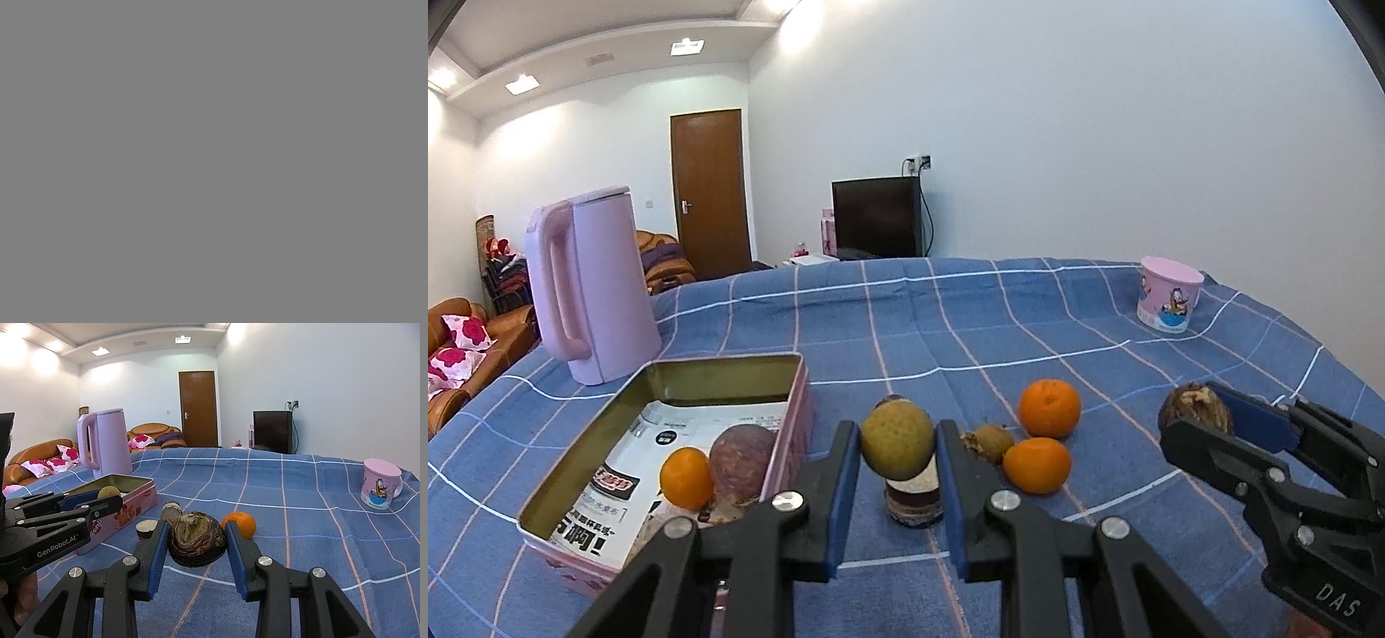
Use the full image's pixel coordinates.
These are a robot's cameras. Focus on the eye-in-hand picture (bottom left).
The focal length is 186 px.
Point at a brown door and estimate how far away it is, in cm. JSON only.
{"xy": [197, 408], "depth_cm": 433.4}
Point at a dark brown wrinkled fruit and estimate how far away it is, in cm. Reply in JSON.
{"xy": [196, 541], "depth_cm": 10.2}
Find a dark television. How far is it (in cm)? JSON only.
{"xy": [272, 432], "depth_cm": 175.7}
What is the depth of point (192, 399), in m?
4.255
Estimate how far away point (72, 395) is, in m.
3.458
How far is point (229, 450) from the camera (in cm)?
50.9
